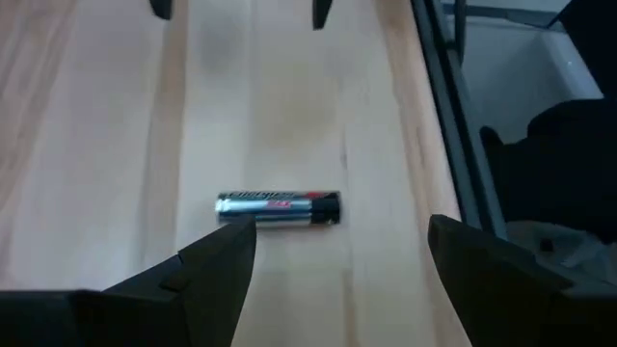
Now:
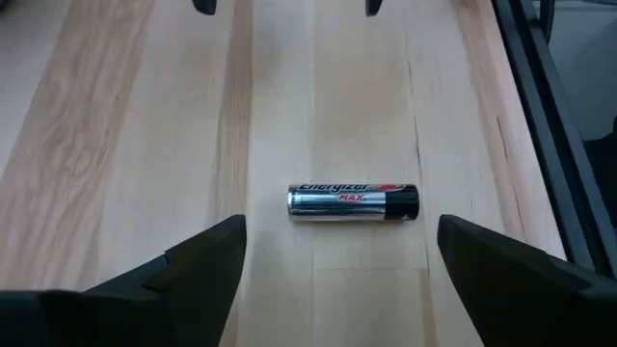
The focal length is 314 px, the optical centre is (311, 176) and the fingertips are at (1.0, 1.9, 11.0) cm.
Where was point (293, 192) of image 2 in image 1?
[223, 199]
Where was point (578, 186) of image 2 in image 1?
[481, 192]
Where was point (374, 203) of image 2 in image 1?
[300, 209]
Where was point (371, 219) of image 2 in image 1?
[297, 224]
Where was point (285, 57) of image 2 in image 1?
[221, 63]
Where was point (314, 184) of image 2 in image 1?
[244, 191]
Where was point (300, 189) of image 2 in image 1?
[230, 196]
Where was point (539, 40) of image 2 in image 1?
[454, 63]
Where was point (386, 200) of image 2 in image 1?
[311, 206]
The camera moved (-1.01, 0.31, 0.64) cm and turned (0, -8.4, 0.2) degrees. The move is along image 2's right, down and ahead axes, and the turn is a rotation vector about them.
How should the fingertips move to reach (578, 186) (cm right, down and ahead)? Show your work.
Match in image 1: (481, 192)
Lens distortion: small, but the parallax is too slight for a reliable depth
Depth: about 13.3 cm
Right of the camera: about 11.5 cm
Down from the camera: about 0.4 cm
From the fingertips = (right, down, depth) - fingertips = (11.5, 0.4, 13.3) - (1.0, 1.9, 11.0) = (10.5, -1.5, 2.3) cm
Would the fingertips close on that exact spot? no
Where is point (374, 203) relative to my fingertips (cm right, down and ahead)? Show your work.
Match in image 1: (300, 209)
Lens distortion: small
Corrected for the turn = (300, 209) rotated by (0, 8.4, -0.2) degrees = (346, 209)
Disparity in x = 346 - 374 = -28 px
Pixels from centre = 346 - 311 = 35 px
Depth = (focal length * move right - pixels from centre * move ahead) / disparity = (314 * (-1.01) - 35 * 0.64) / (-28) = (-317.14 - 22.4) / (-28) = -339.54 / (-28) = 12.1 cm
Right of the camera = (x - centre x) * depth / focal length = (374 - 311) * 12.1 / 314 = 2.4 cm
Down from the camera = (y - centre y) * depth / focal length = (203 - 176) * 12.1 / 314 = 1.0 cm
From the fingertips = (right, down, depth) - fingertips = (2.4, 1.0, 12.1) - (1.0, 1.9, 11.0) = (1.4, -0.9, 1.1) cm
Would the fingertips close on that exact spot? maybe
